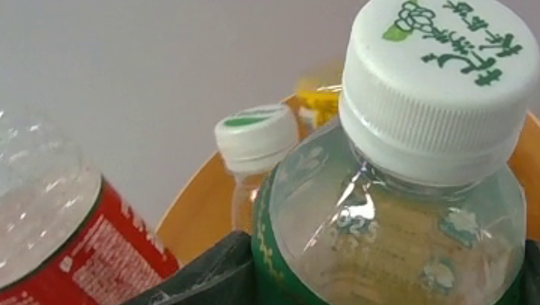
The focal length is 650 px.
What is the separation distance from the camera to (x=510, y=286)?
0.11 metres

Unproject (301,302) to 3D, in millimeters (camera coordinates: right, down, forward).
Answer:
(6, 26, 113)

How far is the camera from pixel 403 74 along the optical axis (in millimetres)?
92

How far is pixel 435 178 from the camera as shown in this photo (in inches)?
3.81

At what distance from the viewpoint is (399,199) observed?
10.5 cm

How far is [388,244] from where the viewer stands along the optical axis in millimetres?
106

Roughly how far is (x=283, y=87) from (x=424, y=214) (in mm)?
397

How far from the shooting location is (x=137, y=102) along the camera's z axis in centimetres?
50.6

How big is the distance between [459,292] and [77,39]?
1.301ft

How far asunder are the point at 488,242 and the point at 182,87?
1.325 ft

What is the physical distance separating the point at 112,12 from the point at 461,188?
0.38m

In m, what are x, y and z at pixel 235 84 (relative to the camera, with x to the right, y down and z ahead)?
(-0.023, -0.050, 0.495)

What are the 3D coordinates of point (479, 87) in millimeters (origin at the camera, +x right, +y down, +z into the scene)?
(30, -9, 90)

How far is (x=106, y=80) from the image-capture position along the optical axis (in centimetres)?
48.8

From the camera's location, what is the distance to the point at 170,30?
454mm

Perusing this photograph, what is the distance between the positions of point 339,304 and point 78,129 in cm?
44.3

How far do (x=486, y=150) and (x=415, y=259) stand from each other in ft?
0.08

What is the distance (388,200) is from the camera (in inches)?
4.16
